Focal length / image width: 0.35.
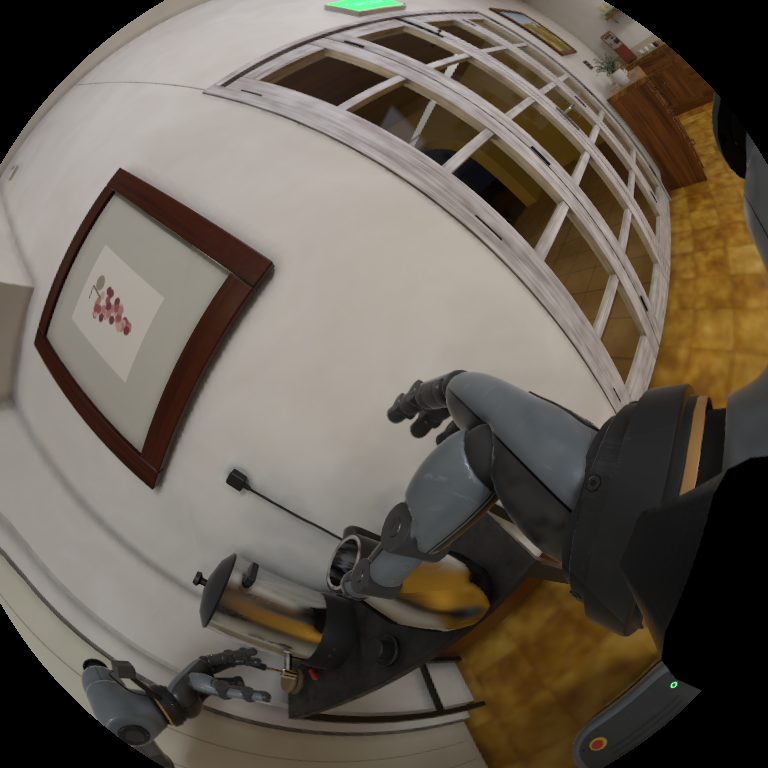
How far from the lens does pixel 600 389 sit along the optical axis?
0.68 m

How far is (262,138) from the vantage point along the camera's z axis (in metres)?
0.40

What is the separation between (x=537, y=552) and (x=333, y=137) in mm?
1399

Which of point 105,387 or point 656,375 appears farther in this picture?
point 656,375

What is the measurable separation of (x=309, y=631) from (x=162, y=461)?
0.47 m

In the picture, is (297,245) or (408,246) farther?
(408,246)

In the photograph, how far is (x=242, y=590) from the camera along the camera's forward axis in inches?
13.60

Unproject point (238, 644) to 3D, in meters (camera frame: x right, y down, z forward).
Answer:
(-0.424, 0.759, 0.421)

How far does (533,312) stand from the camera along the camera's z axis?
23.04 inches

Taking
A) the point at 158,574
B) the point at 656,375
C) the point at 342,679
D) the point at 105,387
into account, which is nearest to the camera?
the point at 342,679

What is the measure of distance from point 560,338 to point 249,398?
777 millimetres

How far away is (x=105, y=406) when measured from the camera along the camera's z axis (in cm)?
38.7

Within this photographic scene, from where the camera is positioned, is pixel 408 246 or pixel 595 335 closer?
pixel 408 246

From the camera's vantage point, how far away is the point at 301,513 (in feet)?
1.74

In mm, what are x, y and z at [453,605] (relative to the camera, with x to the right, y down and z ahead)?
(81, 259, 229)

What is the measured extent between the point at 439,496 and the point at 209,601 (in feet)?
1.80

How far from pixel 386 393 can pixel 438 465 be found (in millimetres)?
449

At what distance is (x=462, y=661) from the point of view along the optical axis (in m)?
0.70

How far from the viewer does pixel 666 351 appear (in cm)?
75.0

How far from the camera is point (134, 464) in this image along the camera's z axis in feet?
1.33

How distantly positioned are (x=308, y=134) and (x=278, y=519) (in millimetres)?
914

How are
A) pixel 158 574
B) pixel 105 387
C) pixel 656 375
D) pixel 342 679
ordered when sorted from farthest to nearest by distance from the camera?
pixel 656 375, pixel 158 574, pixel 105 387, pixel 342 679

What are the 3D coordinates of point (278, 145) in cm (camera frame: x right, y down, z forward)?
(-24.8, -56.0, 41.2)
